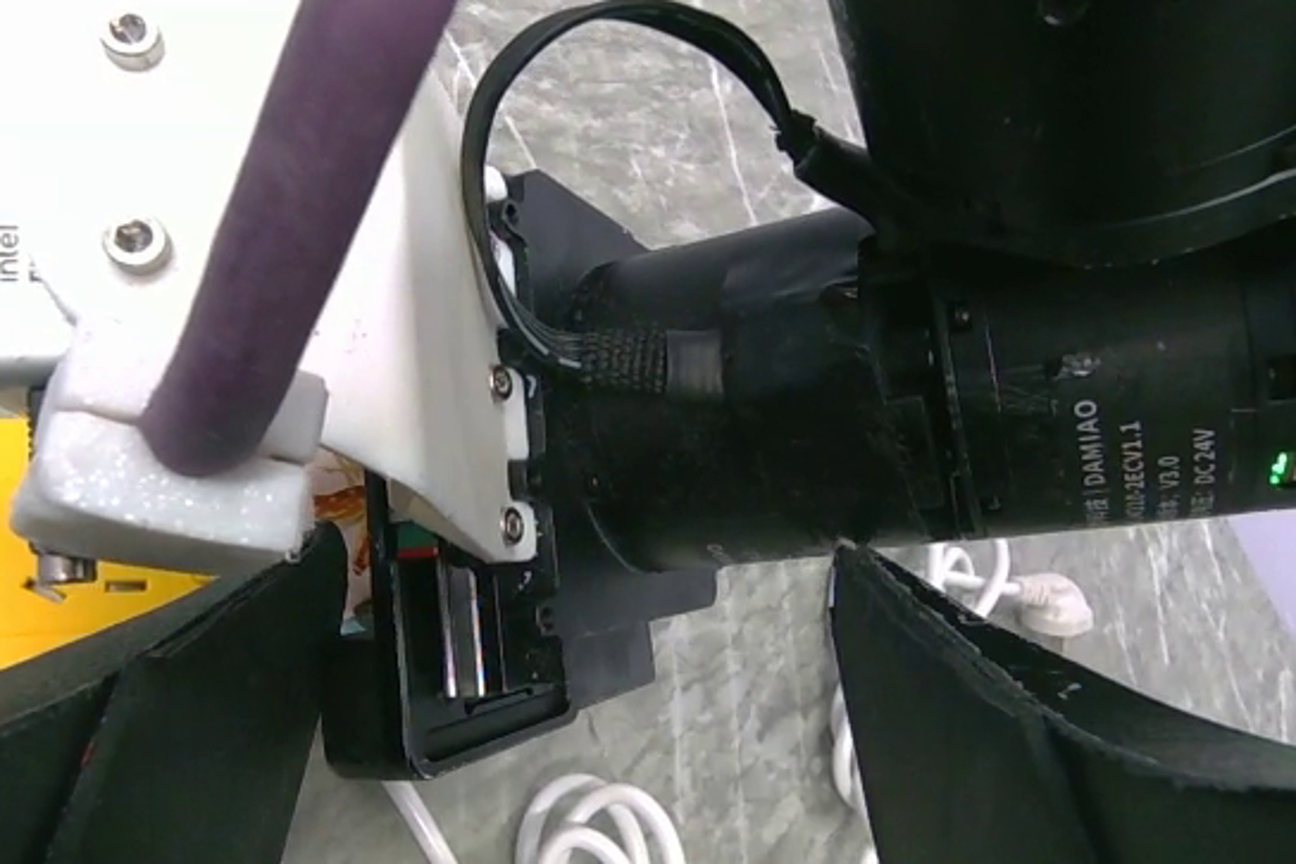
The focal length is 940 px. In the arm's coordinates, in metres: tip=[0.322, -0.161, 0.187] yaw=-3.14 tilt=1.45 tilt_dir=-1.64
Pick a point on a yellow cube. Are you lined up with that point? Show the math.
Yellow cube: pixel (8, 572)
Spot straight below the gripper: (568, 573)
Offset right in the image: about -0.080 m
Offset up in the image: about 0.008 m
Image right, in the arm's axes = (cos(yaw), sin(yaw)) = (cos(-3.14), sin(-3.14)) = (-1.000, -0.002)
Image up, in the arm's axes = (-sin(yaw), cos(yaw)) = (0.002, -1.000)
Move = offset right * image right + offset up * image up = -0.080 * (-1.000, -0.002) + 0.008 * (0.002, -1.000) = (0.080, -0.008) m
Goal = tip + move = (0.322, -0.161) + (0.080, -0.008) = (0.402, -0.169) m
Distance to move = sqrt(0.080^2 + (-0.008)^2) = 0.080 m
Lined up (within 0.02 m)? 0.080 >= 0.02, so no
